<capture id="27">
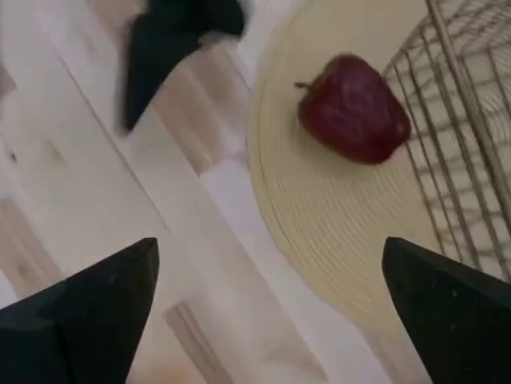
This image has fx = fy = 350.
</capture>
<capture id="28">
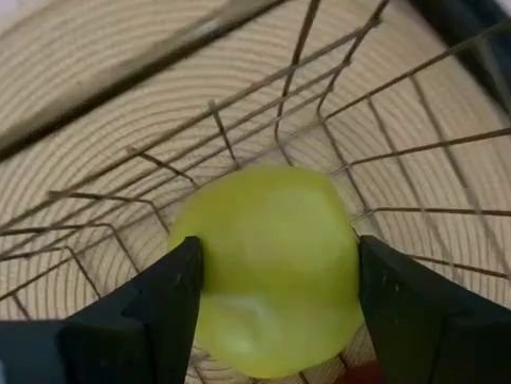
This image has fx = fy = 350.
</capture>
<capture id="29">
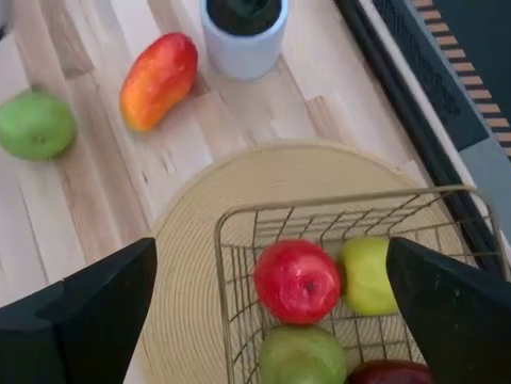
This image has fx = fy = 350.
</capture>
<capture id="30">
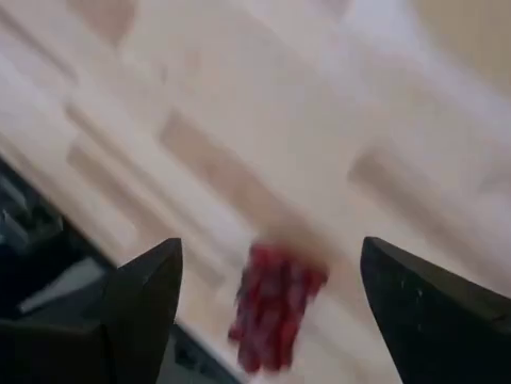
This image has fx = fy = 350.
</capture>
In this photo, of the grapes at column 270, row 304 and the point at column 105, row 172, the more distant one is the point at column 105, row 172.
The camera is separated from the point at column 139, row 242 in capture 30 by 366 millimetres.
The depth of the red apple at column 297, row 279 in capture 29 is 308 millimetres.
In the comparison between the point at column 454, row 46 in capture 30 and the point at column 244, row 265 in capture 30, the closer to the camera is the point at column 454, row 46 in capture 30.
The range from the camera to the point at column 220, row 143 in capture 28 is 191 millimetres.
